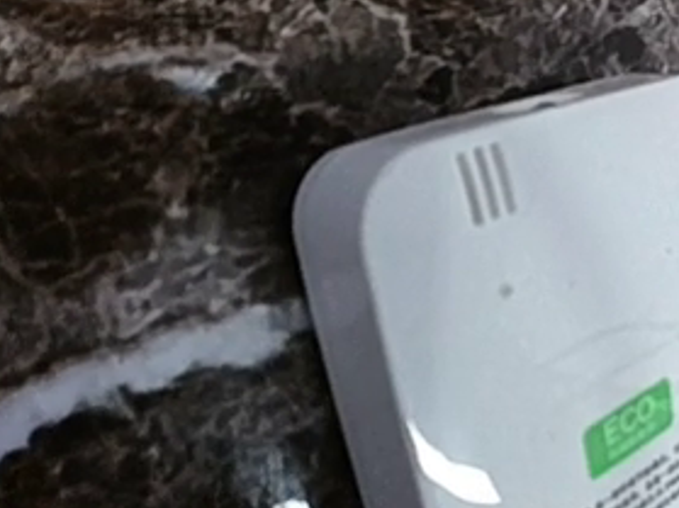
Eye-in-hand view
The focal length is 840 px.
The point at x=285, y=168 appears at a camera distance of 8.4cm.
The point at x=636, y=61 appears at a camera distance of 10.8cm.
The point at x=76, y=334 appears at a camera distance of 7.5cm.
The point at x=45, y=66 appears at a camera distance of 7.2cm.
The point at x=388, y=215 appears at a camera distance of 7.1cm.
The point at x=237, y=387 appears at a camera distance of 8.4cm.
